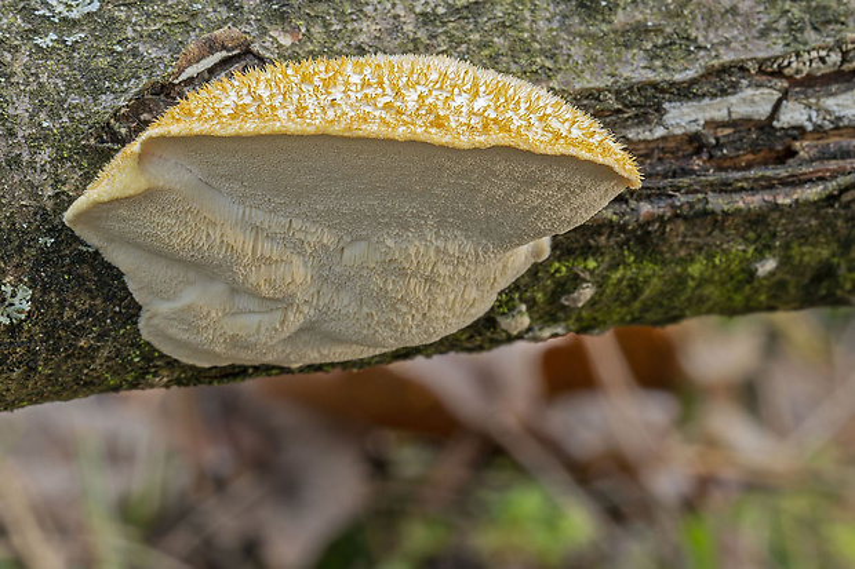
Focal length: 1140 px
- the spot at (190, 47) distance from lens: 13 cm.
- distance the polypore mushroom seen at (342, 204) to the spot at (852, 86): 7 cm.
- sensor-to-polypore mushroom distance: 11 cm.
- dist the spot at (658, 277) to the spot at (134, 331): 7 cm.
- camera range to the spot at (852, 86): 15 cm.
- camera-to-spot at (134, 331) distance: 14 cm.
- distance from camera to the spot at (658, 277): 16 cm.
